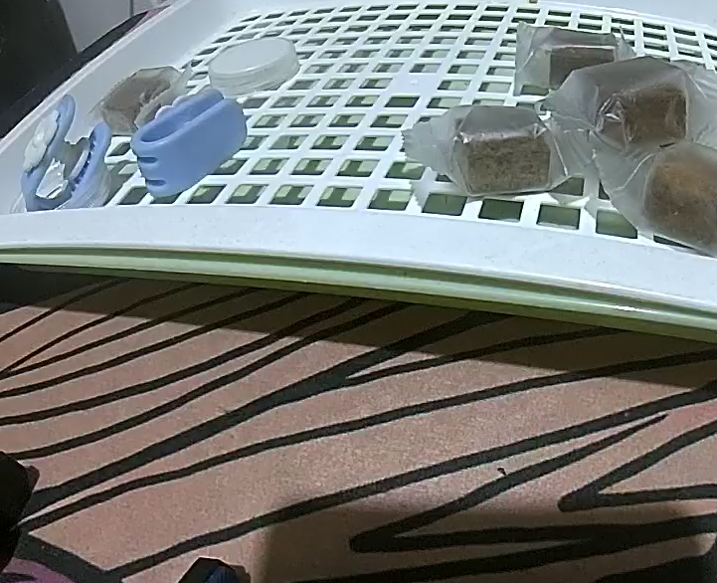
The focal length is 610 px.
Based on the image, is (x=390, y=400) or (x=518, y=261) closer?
(x=518, y=261)

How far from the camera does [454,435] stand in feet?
0.423

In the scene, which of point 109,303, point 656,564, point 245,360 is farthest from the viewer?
point 109,303

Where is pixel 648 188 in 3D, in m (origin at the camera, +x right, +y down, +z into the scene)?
(0.071, -0.028, 0.140)

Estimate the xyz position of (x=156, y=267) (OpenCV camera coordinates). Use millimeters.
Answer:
(-49, -7, 143)

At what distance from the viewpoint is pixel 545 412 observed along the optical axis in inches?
5.06

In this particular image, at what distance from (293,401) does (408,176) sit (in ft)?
0.250

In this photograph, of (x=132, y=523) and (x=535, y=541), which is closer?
(x=535, y=541)

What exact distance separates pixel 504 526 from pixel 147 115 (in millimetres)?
204

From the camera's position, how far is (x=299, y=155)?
200 millimetres

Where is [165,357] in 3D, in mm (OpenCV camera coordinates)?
(-54, 16, 163)

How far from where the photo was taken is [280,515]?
0.123 m

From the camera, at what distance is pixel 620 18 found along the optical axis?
0.871ft

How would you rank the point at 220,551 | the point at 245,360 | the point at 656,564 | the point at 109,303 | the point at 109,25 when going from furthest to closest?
the point at 109,25, the point at 109,303, the point at 245,360, the point at 220,551, the point at 656,564

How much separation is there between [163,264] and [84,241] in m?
0.025

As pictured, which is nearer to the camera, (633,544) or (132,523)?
(633,544)

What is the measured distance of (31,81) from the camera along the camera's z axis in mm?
485

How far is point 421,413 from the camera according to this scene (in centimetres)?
13.5

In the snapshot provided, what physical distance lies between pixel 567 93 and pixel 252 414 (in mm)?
119

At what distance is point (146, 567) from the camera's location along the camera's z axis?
11.9cm

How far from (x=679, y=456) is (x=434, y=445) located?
0.177 ft

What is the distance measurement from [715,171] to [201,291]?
0.480 ft

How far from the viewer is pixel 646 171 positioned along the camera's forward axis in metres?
0.141
